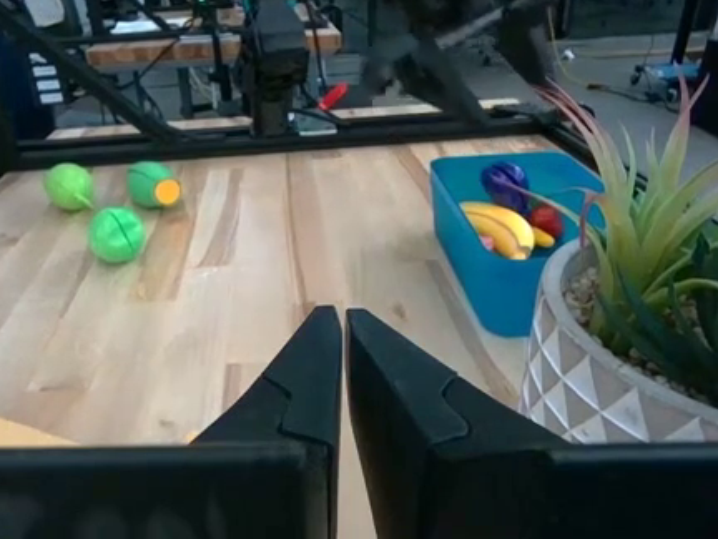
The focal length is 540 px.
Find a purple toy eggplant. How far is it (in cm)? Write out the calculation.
Pixel: (502, 178)
Edge pixels: (500, 205), (516, 165)
Apparent span = sqrt((516 - 500)**2 + (205 - 165)**2) = 43 px
Physical span ~ 3.8 cm
Distance = focal length * physical span / apparent span = 540 * 3.8 / 43 = 47.7 cm
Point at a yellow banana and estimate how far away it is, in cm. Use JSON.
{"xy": [499, 223], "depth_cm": 45.5}
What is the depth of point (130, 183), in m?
0.598
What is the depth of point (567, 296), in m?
0.216
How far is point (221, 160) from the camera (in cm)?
73.5
